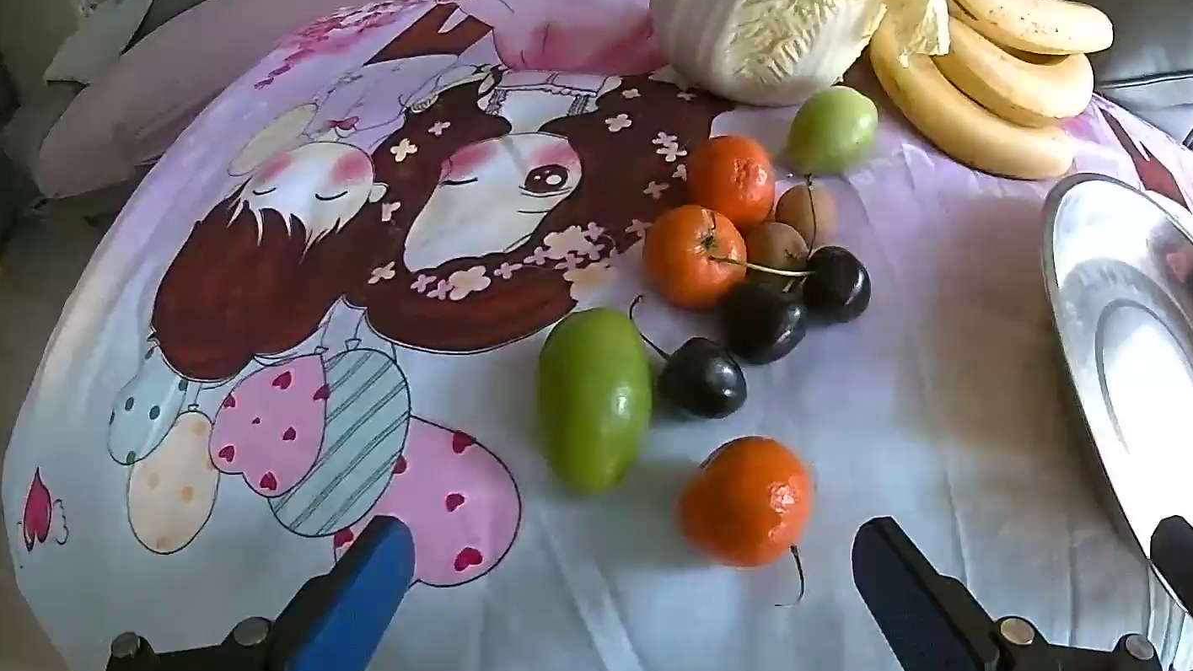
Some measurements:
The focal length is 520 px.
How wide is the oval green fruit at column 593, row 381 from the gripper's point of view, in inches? About 1.3 in.
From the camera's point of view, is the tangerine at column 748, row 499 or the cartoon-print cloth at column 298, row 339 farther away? The cartoon-print cloth.
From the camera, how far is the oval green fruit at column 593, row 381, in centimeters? About 14.3 cm.
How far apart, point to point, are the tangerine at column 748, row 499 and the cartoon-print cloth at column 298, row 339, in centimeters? About 18.7 cm.
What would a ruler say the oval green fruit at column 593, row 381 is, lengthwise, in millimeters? About 54 mm.
